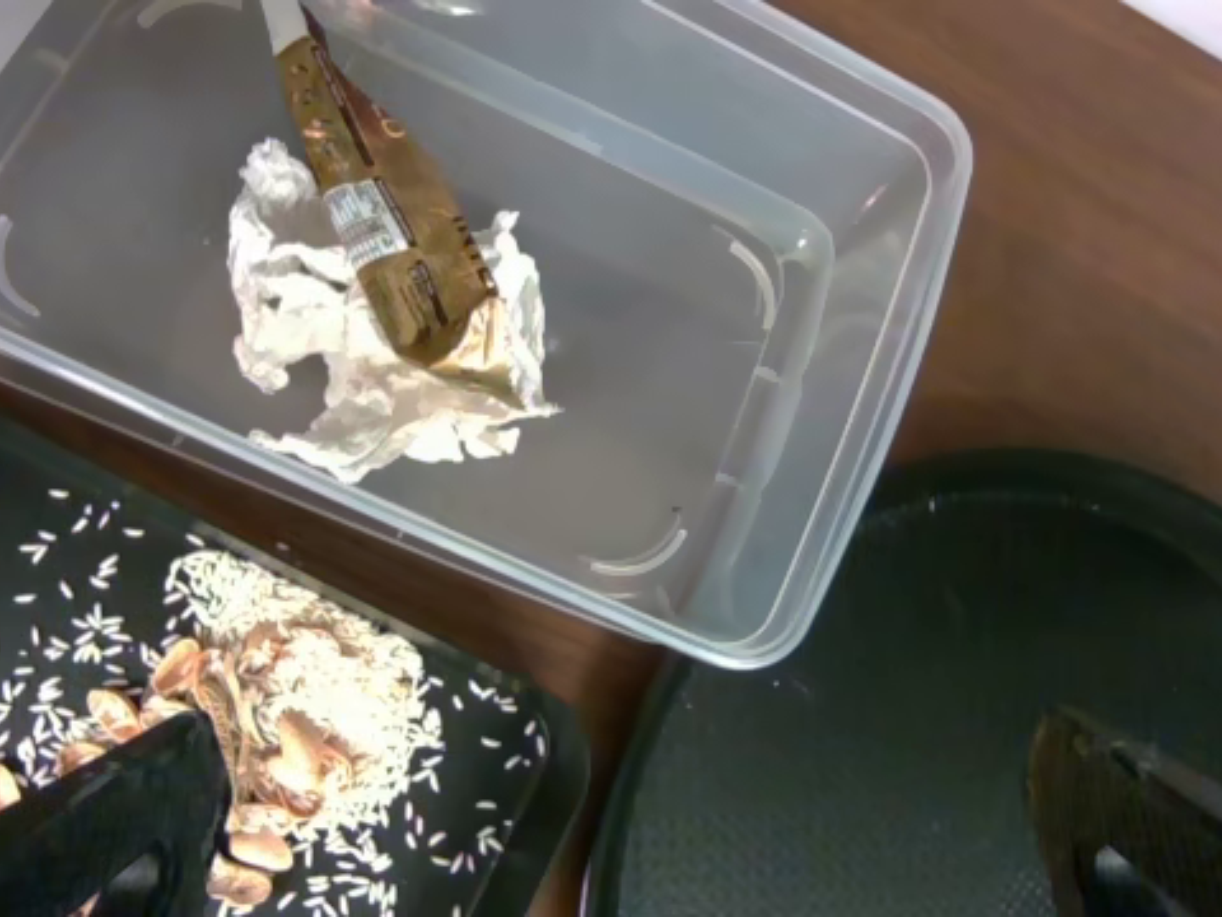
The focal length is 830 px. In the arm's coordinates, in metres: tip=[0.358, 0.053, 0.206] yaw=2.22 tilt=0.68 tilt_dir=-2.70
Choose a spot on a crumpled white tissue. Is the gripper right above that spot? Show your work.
Crumpled white tissue: at (367, 383)
Spot straight below the gripper: (529, 671)
Gap right in the image ~ -0.058 m
Gap up in the image ~ 0.093 m
Image right, in the arm's axes = (cos(yaw), sin(yaw)) = (cos(2.22), sin(2.22)) = (-0.605, 0.797)
Image up, in the arm's axes = (-sin(yaw), cos(yaw)) = (-0.797, -0.605)
Move = gap right * image right + gap up * image up = -0.058 * (-0.605, 0.797) + 0.093 * (-0.797, -0.605) = (-0.039, -0.102) m
Goal = tip + move = (0.358, 0.053) + (-0.039, -0.102) = (0.319, -0.049) m
Distance to move = sqrt((-0.039)**2 + (-0.102)**2) = 0.109 m
Lined up (within 0.02 m)? 0.109 >= 0.02, so no
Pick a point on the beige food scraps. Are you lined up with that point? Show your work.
Beige food scraps: at (301, 714)
Spot straight below the gripper: (529, 671)
Gap right in the image ~ -0.076 m
Gap up in the image ~ -0.014 m
Image right, in the arm's axes = (cos(yaw), sin(yaw)) = (cos(2.22), sin(2.22)) = (-0.605, 0.797)
Image up, in the arm's axes = (-sin(yaw), cos(yaw)) = (-0.797, -0.605)
Move = gap right * image right + gap up * image up = -0.076 * (-0.605, 0.797) + (-0.014) * (-0.797, -0.605) = (0.057, -0.052) m
Goal = tip + move = (0.358, 0.053) + (0.057, -0.052) = (0.415, 0.001) m
Distance to move = sqrt(0.057**2 + (-0.052)**2) = 0.077 m
Lined up (within 0.02 m)? 0.077 >= 0.02, so no
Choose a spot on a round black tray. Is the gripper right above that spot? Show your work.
Round black tray: at (1039, 635)
Spot straight below the gripper: (529, 671)
Gap right in the image ~ 0.210 m
Gap up in the image ~ 0.015 m
Image right, in the arm's axes = (cos(yaw), sin(yaw)) = (cos(2.22), sin(2.22)) = (-0.605, 0.797)
Image up, in the arm's axes = (-sin(yaw), cos(yaw)) = (-0.797, -0.605)
Move = gap right * image right + gap up * image up = 0.210 * (-0.605, 0.797) + 0.015 * (-0.797, -0.605) = (-0.139, 0.158) m
Goal = tip + move = (0.358, 0.053) + (-0.139, 0.158) = (0.219, 0.211) m
Distance to move = sqrt((-0.139)**2 + 0.158**2) = 0.210 m
Lined up (within 0.02 m)? 0.210 >= 0.02, so no
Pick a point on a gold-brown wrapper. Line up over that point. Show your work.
Gold-brown wrapper: at (390, 217)
Spot straight below the gripper: (529, 671)
Gap right in the image ~ -0.055 m
Gap up in the image ~ 0.148 m
Image right, in the arm's axes = (cos(yaw), sin(yaw)) = (cos(2.22), sin(2.22)) = (-0.605, 0.797)
Image up, in the arm's axes = (-sin(yaw), cos(yaw)) = (-0.797, -0.605)
Move = gap right * image right + gap up * image up = -0.055 * (-0.605, 0.797) + 0.148 * (-0.797, -0.605) = (-0.085, -0.133) m
Goal = tip + move = (0.358, 0.053) + (-0.085, -0.133) = (0.273, -0.080) m
Distance to move = sqrt((-0.085)**2 + (-0.133)**2) = 0.158 m
Already lined up (within 0.02 m)? 0.158 >= 0.02, so no
